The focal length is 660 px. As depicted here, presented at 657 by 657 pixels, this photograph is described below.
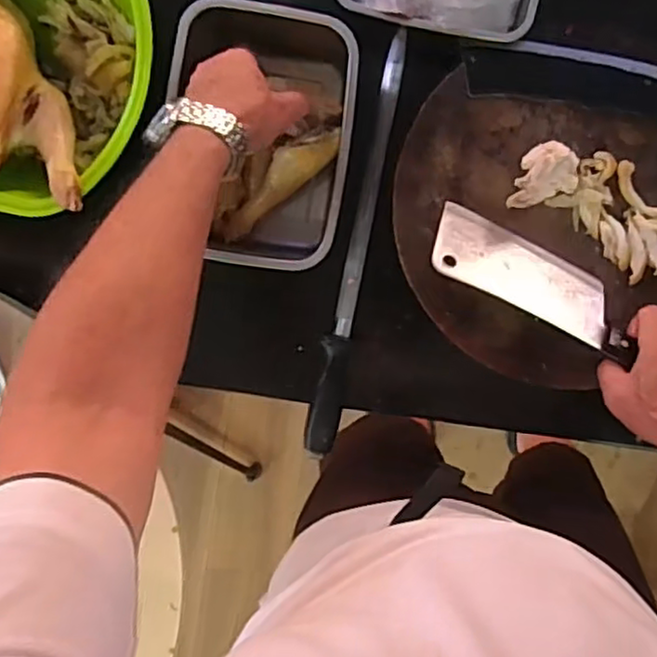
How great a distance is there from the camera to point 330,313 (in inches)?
25.45

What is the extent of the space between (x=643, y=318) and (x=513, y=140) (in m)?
0.200

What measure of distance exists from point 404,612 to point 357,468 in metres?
0.398

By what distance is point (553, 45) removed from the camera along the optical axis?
561 millimetres

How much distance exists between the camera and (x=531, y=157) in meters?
0.554

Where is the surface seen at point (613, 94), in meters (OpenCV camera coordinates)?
(0.265, -0.218, 0.563)

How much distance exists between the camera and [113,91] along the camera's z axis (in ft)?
2.044

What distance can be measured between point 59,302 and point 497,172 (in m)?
0.379

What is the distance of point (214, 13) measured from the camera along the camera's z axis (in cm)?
55.3

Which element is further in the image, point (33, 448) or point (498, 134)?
point (498, 134)

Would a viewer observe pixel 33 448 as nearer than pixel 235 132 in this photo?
Yes

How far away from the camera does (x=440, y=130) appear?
0.583m

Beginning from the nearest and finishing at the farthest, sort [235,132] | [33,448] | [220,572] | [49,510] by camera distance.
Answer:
[49,510], [33,448], [235,132], [220,572]

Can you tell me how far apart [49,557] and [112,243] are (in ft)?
0.640

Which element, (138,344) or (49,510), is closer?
(49,510)

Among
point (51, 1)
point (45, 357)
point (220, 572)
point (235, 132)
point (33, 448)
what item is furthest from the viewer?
point (220, 572)

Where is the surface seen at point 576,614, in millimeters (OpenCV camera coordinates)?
(133, 151, 342)

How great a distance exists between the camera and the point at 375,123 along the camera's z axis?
0.615 metres

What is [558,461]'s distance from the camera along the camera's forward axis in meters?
0.872

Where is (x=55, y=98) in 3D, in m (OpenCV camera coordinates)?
(-0.222, -0.195, 0.589)

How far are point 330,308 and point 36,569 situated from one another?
398 millimetres

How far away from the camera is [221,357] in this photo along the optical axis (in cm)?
68.3

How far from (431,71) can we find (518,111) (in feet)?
0.298
